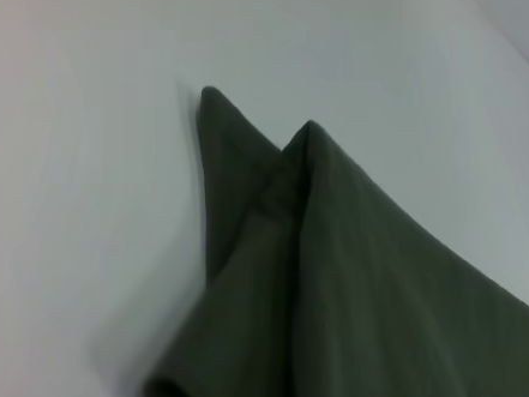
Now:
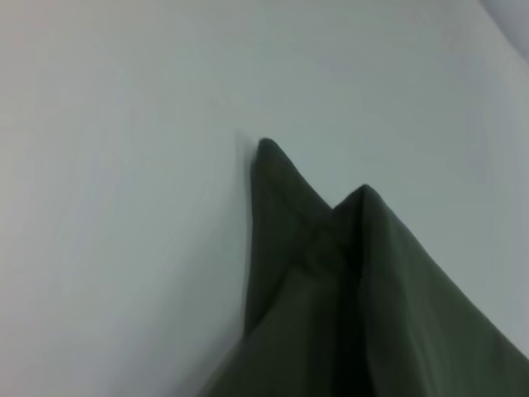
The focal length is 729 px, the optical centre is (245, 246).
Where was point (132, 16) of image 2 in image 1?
out of view
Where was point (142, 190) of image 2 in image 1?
out of view
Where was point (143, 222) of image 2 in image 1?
out of view
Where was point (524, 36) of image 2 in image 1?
out of view
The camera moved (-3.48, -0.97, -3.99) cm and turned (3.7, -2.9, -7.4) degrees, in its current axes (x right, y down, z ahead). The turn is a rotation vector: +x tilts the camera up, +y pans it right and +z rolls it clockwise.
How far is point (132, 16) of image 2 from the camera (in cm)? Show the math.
Match in image 1: out of view, so can't triangulate
Estimated depth ≈ 30.1 cm
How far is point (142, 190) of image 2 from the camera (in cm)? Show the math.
Match in image 1: out of view, so can't triangulate
Estimated depth ≈ 25.3 cm
